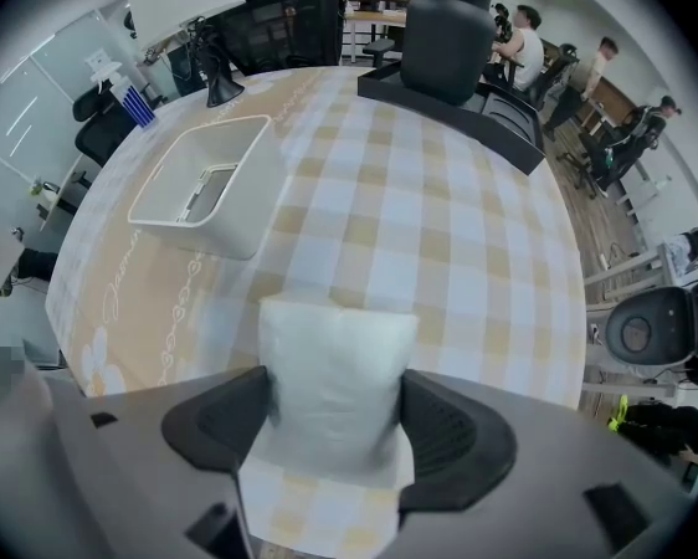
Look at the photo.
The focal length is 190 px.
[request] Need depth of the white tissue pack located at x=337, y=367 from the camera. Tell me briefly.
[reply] Roughly 7.9 cm from the viewpoint.
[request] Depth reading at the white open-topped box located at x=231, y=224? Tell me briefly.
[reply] The white open-topped box located at x=231, y=224 sits about 12.3 cm away.
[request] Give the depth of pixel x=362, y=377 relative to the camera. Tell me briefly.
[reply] I'd estimate 7.9 cm.
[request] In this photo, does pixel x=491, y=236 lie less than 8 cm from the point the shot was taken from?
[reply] Nope
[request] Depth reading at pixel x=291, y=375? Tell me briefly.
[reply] It's 8.0 cm away.
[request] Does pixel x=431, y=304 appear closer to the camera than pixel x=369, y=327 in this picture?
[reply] Nope
